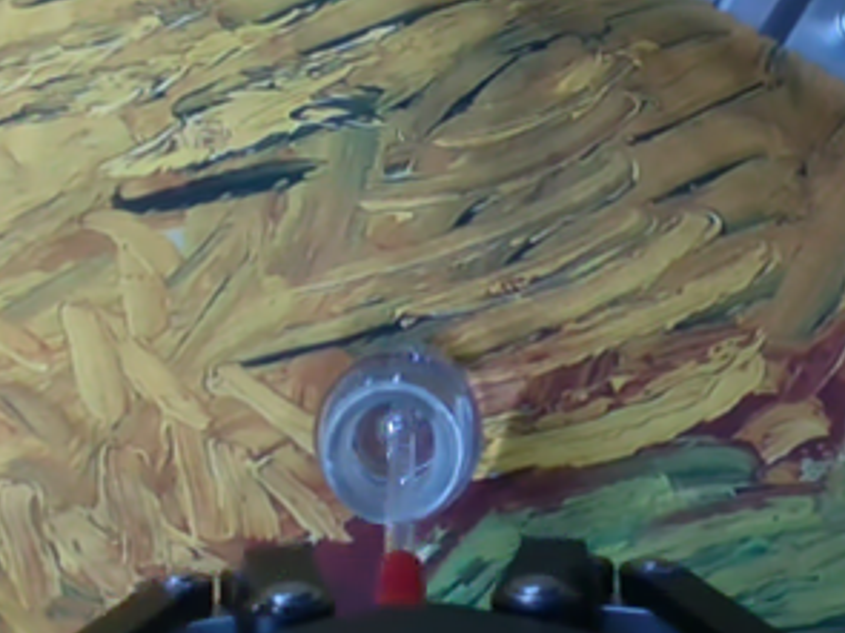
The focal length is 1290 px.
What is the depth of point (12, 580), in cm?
39.9
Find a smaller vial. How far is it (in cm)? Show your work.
Location: (399, 416)
Endpoints: (378, 355), (419, 519)
Size in pixels = √((419 - 378)² + (519 - 355)²) = 169 px
Physical size ≈ 4.4 cm
Distance = focal length · physical size / size in pixels = 1290 · 4.4 / 169 = 33.6 cm
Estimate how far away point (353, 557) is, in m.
0.40
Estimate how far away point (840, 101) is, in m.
0.39
